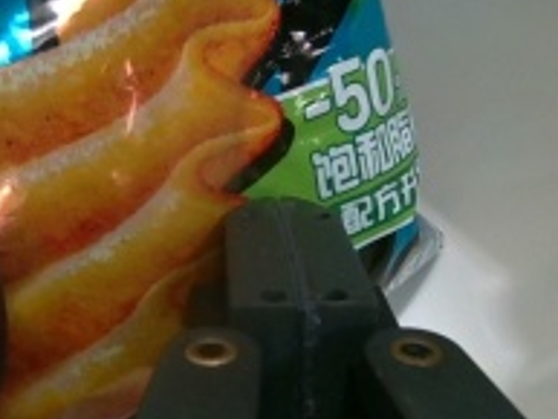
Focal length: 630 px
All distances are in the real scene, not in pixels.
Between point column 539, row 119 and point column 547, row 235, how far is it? 29 mm
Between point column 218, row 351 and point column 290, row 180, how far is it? 37 mm
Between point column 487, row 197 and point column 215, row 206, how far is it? 95 mm
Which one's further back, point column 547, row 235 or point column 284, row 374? point column 547, row 235
